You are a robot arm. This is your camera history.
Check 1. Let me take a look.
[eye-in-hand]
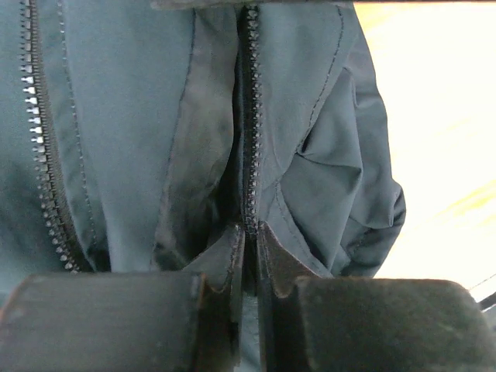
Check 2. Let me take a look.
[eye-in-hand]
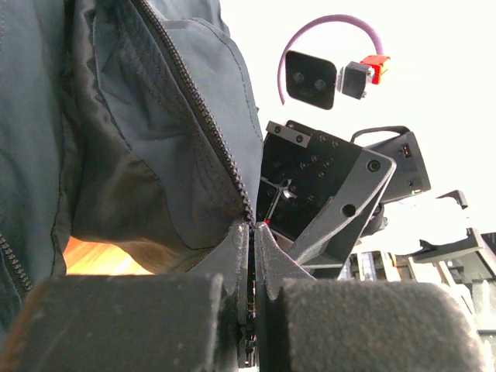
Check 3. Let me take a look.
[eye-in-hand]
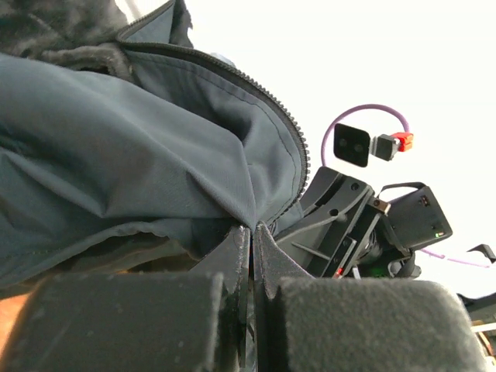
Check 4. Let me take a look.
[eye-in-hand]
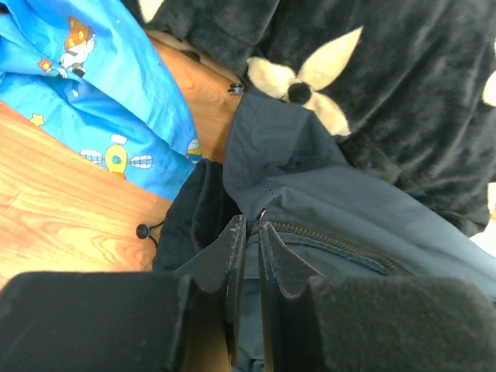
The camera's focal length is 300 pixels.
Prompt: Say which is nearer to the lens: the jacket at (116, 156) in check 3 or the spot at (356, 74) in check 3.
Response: The jacket at (116, 156) in check 3

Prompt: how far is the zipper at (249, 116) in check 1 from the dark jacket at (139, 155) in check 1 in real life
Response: Approx. 4.6 cm

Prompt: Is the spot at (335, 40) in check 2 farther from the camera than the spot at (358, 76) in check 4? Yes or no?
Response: Yes

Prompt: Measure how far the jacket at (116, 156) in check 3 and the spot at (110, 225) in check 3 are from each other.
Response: Approx. 3.7 cm

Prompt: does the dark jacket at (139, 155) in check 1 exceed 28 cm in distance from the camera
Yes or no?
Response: No

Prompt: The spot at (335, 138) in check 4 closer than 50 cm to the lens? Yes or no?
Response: Yes

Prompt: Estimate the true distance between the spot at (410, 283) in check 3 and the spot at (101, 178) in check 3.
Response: Approx. 13.9 cm

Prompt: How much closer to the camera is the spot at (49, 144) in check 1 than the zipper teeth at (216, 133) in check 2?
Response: 2.8 cm

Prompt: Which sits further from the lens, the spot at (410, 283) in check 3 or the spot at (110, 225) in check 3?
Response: The spot at (110, 225) in check 3

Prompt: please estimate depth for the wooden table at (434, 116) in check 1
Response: Approx. 22.4 cm

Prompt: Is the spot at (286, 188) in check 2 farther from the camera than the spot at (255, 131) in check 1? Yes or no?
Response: Yes

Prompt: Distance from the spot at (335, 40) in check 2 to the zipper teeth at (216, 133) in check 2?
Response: Approx. 56.3 cm

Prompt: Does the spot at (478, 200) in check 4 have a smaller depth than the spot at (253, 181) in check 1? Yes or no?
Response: No

